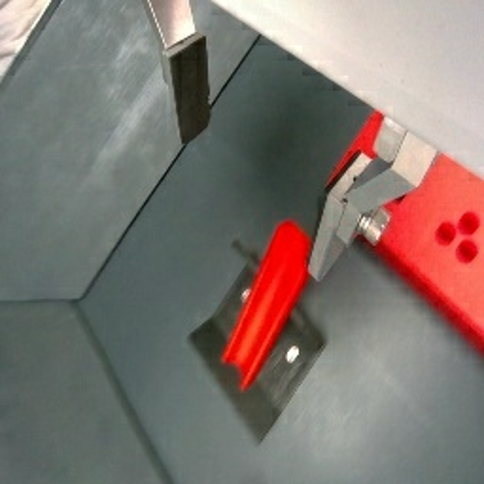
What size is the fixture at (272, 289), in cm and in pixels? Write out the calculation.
Real size ≈ 15.2 cm
Endpoints: (234, 367), (302, 231)
Size in the image = √((302 - 234)² + (367 - 231)²) = 152 px
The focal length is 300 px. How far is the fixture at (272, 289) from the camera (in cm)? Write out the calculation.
Depth = focal length · real size / size in the image = 300 · 15.2 / 152 = 30.0 cm
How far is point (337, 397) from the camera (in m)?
0.32
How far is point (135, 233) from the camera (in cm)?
44.7
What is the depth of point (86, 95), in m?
0.40
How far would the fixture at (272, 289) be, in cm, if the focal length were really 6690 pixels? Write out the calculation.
Depth = focal length · real size / size in the image = 6690 · 15.2 / 152 = 669.0 cm
